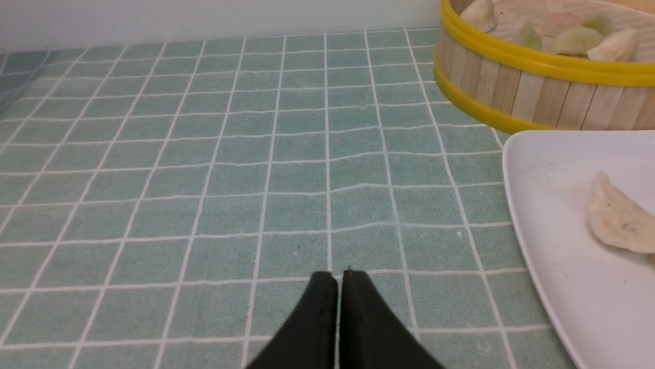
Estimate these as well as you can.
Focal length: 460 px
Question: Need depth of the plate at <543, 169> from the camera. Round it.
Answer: Approx. 34 cm

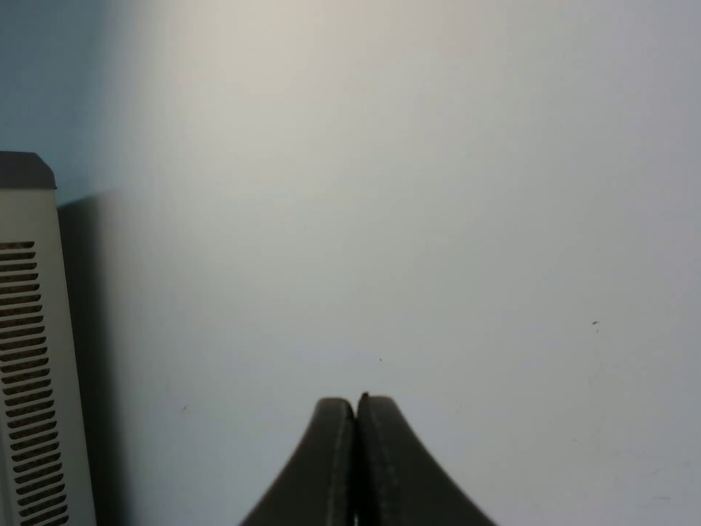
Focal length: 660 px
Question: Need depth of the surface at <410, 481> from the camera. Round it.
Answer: Approx. 9 cm

